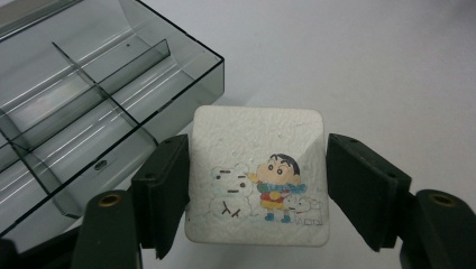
Prompt: what is distance of the white square coaster located at (258, 204) to the camera
(in centimetres) Round it. Format: JSON
Response: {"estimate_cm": 9}

Prompt: Determine the physical width of the white square coaster located at (258, 204). (in centimetres) Round it. Format: JSON
Response: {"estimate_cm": 5}

